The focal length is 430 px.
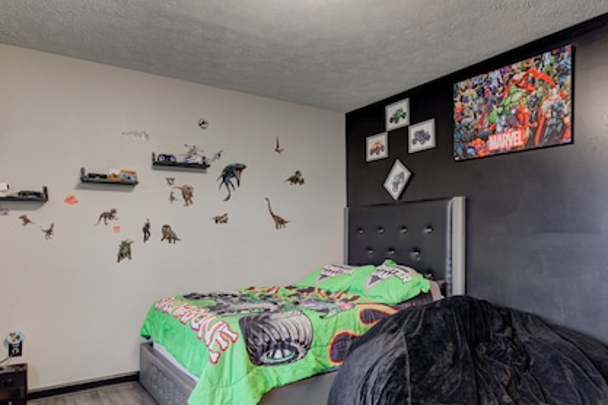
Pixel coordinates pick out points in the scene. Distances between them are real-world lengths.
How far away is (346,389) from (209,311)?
102 cm

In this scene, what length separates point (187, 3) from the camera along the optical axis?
8.68 ft

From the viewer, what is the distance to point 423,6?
2518 mm

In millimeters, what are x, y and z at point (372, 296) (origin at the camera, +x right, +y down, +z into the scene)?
(533, 723, 3203)

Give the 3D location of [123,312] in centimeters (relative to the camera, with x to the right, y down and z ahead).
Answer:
(-140, 88, 357)

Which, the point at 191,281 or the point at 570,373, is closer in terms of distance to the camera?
the point at 570,373

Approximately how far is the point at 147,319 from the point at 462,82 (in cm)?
310

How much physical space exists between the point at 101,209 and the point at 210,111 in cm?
122

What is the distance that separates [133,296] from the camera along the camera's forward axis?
3621mm

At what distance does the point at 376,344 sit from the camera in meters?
2.37

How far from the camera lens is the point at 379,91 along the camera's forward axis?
4004 mm

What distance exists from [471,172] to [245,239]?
212 centimetres

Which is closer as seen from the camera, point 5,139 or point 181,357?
point 181,357

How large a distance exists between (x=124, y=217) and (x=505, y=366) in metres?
3.00

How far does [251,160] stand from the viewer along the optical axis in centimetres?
418

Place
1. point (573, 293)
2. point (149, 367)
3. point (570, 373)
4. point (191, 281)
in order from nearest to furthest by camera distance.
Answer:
point (570, 373)
point (573, 293)
point (149, 367)
point (191, 281)

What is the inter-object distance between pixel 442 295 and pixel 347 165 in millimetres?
1975

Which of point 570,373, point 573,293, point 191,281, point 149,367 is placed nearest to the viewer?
point 570,373

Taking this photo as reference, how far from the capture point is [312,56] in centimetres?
329

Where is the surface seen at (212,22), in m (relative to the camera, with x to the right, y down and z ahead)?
(-0.55, -1.11, 2.85)

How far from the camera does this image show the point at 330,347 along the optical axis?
2.61m

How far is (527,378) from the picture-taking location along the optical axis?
204 centimetres

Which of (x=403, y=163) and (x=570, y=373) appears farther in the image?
(x=403, y=163)
